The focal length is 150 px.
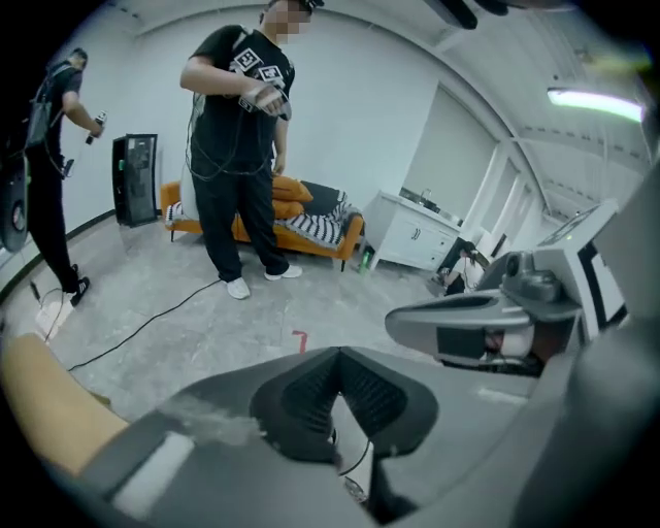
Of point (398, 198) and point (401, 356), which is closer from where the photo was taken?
point (401, 356)

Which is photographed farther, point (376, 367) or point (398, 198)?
point (398, 198)

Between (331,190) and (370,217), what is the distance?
556mm

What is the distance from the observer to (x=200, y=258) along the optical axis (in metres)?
1.007

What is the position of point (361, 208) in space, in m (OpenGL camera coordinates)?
(0.300, 0.710, -1.736)

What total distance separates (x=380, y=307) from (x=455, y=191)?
2112 mm

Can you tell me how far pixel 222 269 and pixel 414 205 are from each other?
1.583 m

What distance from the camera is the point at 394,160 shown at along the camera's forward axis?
1.461 metres

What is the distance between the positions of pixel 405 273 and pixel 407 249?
401mm

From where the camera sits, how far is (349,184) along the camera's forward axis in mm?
1569

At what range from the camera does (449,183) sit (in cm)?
172.2

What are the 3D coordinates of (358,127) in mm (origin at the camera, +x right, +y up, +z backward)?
(228, 1442, -1241)

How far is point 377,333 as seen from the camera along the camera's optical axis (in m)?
0.953

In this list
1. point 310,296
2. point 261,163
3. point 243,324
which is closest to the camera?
point 261,163

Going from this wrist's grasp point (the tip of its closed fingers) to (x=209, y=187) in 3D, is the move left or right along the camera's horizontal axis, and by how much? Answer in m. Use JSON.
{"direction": "left", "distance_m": 0.516}

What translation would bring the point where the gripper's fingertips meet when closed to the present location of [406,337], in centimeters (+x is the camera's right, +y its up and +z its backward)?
(4.6, 0.1, 0.3)

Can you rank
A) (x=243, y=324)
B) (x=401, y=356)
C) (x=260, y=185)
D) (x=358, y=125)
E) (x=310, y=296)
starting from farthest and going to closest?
(x=358, y=125) > (x=310, y=296) > (x=401, y=356) > (x=243, y=324) > (x=260, y=185)

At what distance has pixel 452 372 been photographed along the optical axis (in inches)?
2.54

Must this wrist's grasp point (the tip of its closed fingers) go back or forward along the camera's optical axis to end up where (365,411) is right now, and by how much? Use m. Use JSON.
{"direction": "back", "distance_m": 0.038}

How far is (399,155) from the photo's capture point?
1.431 m

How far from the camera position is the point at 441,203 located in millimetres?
1904

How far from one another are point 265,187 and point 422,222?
1.418 meters

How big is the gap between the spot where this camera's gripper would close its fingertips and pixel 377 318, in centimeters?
105.0

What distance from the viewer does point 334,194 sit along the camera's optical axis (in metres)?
1.551

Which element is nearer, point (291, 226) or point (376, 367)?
point (376, 367)

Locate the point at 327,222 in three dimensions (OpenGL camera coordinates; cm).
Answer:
(-7.2, 40.8, -130.6)

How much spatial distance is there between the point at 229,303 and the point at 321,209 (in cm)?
120.6
